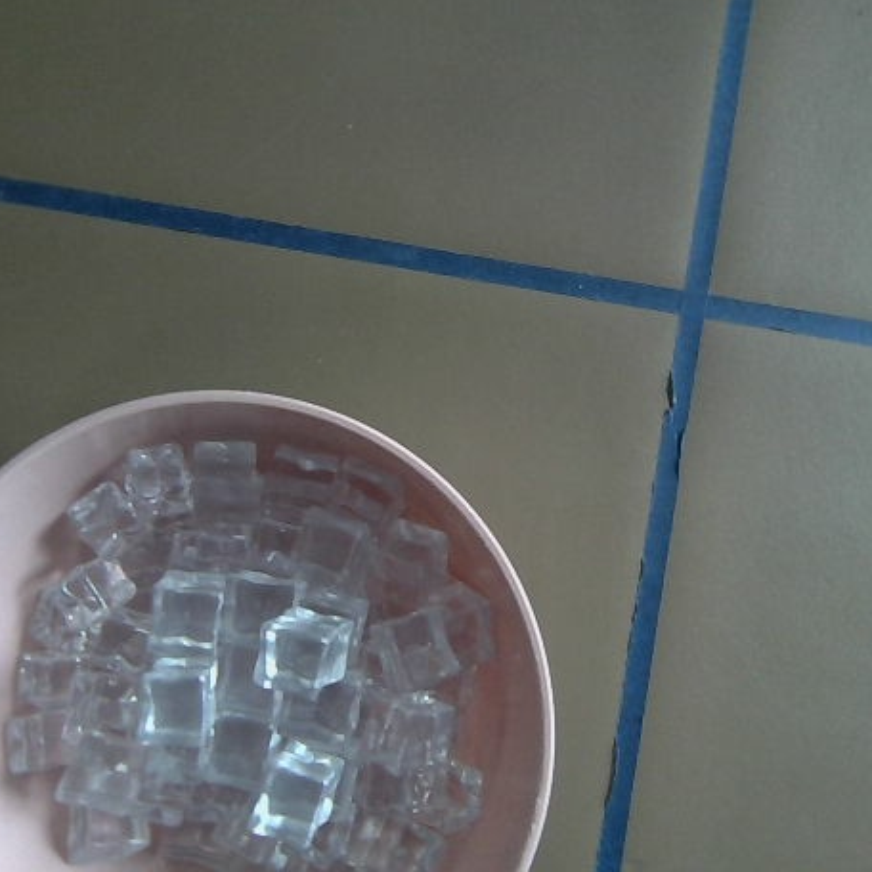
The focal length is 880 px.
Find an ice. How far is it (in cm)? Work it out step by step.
Pixel: (305, 643)
Edges: (262, 642), (347, 658)
Span in the image = √((347 − 262)² + (658 − 642)²) = 86 px
True span ≈ 3.0 cm
Depth = focal length × true span / span in the image = 880 × 3.0 / 86 = 30.7 cm
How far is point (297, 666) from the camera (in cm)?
30.6
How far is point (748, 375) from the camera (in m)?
0.367
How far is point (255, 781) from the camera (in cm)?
30.5
